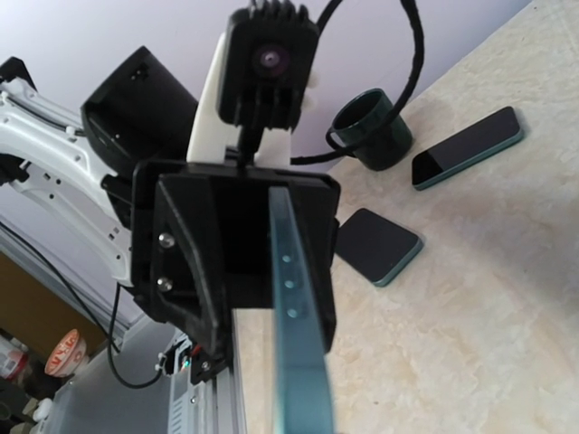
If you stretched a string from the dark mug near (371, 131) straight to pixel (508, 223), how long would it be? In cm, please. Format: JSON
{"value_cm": 24}
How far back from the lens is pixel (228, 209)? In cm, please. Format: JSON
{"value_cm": 20}
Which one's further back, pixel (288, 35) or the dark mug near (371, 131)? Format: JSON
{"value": "dark mug near (371, 131)"}
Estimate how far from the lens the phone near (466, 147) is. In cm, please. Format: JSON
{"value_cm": 53}
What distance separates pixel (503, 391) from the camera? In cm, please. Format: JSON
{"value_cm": 31}
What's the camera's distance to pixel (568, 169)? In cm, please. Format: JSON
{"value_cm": 40}
